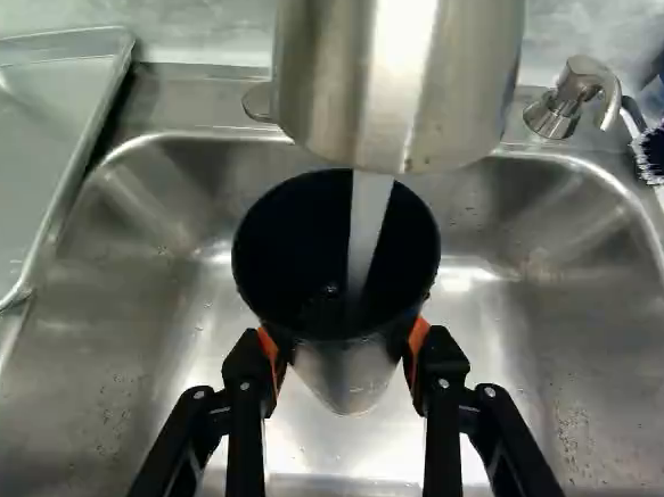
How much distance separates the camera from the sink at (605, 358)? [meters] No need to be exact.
Close to 0.25 m.
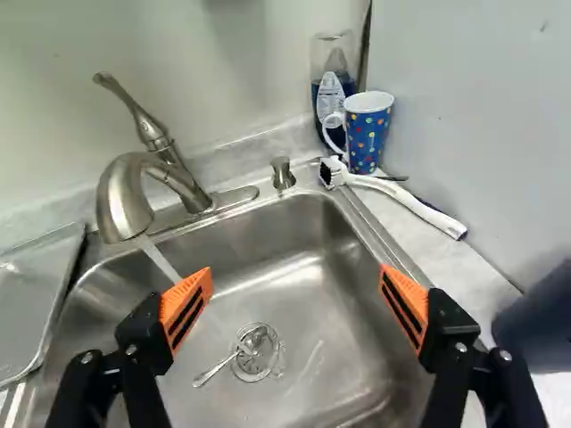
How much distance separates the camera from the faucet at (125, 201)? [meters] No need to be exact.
Close to 0.20 m.
